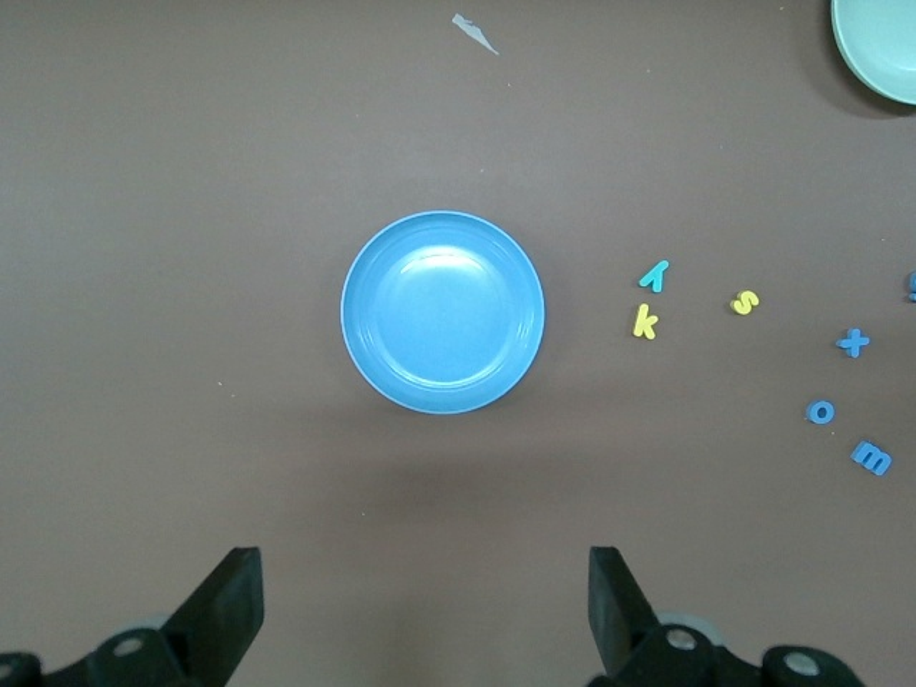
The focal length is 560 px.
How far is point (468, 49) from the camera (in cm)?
52.8
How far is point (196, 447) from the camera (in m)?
0.576
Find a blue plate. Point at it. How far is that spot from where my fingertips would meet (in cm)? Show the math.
Where the fingertips would meet: at (427, 559), depth ≈ 16.4 cm
Blue plate: at (444, 296), depth ≈ 55.4 cm
Forward = object depth - fingertip depth = 55.4 - 16.4 = 39.0 cm
Right of the fingertips ≈ -0.8 cm
Down from the fingertips ≈ -11.5 cm
Straight-line distance = √(forward² + right² + down²) = √(39.0² + (-0.8)² + (-11.5)²) = 40.7 cm
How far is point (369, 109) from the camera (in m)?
0.534
